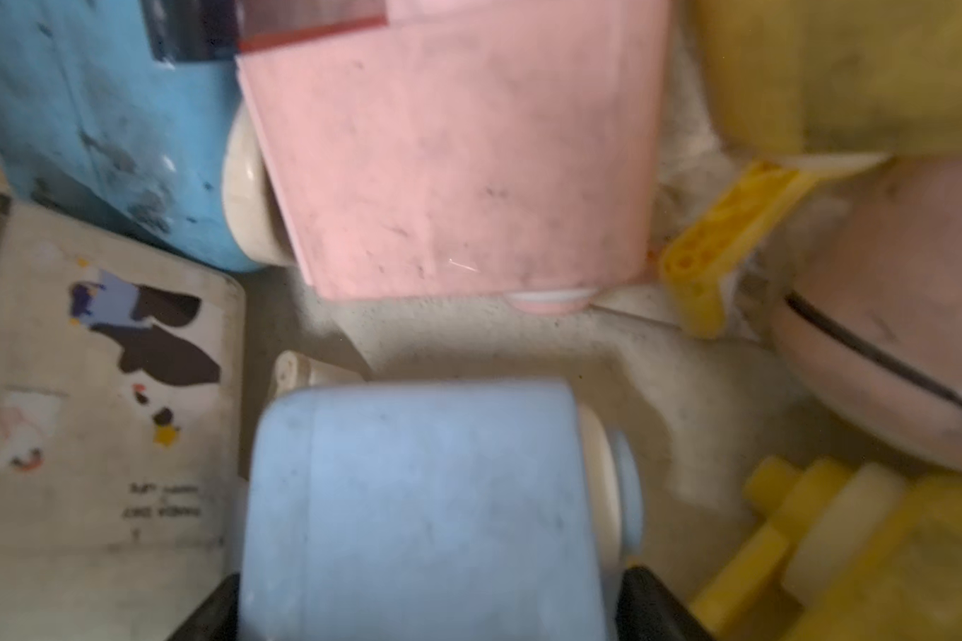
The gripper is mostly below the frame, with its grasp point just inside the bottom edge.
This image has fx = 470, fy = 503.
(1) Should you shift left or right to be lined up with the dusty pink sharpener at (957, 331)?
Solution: right
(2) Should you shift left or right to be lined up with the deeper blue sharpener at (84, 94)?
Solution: left
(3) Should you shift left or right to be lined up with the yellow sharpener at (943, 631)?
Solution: right
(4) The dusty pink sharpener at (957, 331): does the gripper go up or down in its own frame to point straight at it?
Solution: up
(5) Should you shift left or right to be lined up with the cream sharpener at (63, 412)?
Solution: left
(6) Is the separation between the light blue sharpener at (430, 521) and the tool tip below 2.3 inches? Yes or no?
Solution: yes
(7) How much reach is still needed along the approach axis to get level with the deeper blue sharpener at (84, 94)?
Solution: 43 millimetres
